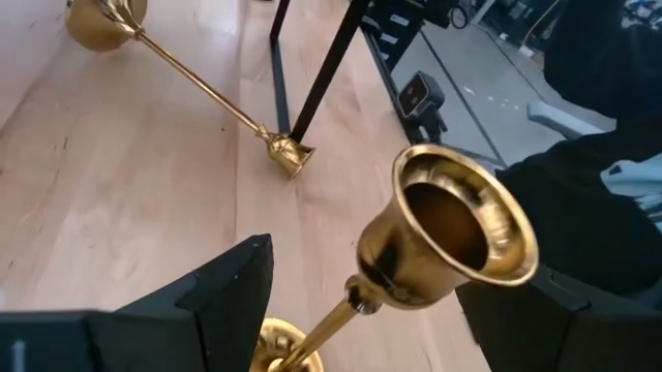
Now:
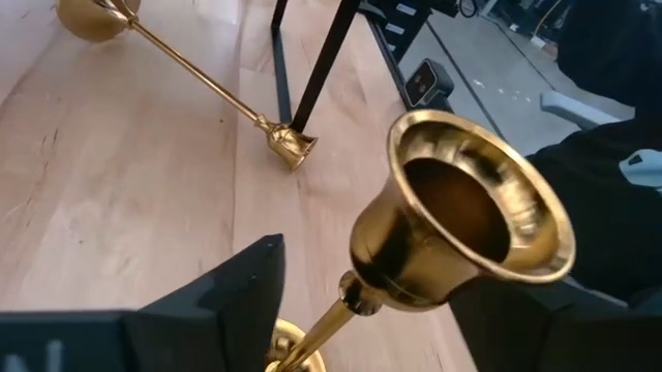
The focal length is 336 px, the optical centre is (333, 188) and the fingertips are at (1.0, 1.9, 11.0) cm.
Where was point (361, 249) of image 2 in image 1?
[367, 257]
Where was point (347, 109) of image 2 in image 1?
[342, 119]
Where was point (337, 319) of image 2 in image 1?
[340, 319]
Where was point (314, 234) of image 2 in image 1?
[312, 239]
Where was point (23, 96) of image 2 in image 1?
[33, 105]
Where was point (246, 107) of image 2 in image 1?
[248, 118]
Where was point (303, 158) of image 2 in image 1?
[301, 167]
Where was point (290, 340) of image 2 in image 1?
[289, 339]
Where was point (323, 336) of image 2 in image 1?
[325, 335]
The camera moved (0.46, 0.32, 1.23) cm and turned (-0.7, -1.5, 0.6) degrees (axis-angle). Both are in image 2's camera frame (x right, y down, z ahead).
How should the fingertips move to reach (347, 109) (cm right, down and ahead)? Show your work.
In image 1: (342, 119)
Lens distortion: small
Without the rotation = (342, 119) rotated by (0.7, 1.5, -0.6) degrees = (350, 115)
Disparity in y = 115 - 109 = 6 px, too small to triangulate
Depth by eye ~ 35.6 cm
Right of the camera ~ 1.4 cm
Down from the camera ~ -8.5 cm
Offset = (right, down, depth) - fingertips = (1.4, -8.5, 35.6) - (1.0, 1.9, 11.0) = (0.4, -10.4, 24.6) cm
Would the fingertips close on that exact spot? no
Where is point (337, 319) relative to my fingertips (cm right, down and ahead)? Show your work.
In image 1: (340, 319)
Lens distortion: small
Without the rotation = (340, 319) rotated by (0.7, 1.5, -0.6) degrees = (350, 314)
Disparity in x = 350 - 337 = 13 px
Pixels from centre = 350 - 333 = 17 px
Depth = (focal length * move right - pixels from centre * move ahead) / disparity = (336 * 0.46 - 17 * 1.23) / 13 = (154.56 - 20.91) / 13 = 133.65 / 13 = 10.3 cm
Right of the camera = (x - centre x) * depth / focal length = (337 - 333) * 10.3 / 336 = 0.1 cm
Down from the camera = (y - centre y) * depth / focal length = (319 - 188) * 10.3 / 336 = 4.0 cm
Offset = (right, down, depth) - fingertips = (0.1, 4.0, 10.3) - (1.0, 1.9, 11.0) = (-0.9, 2.1, -0.7) cm
Would the fingertips close on that exact spot? maybe
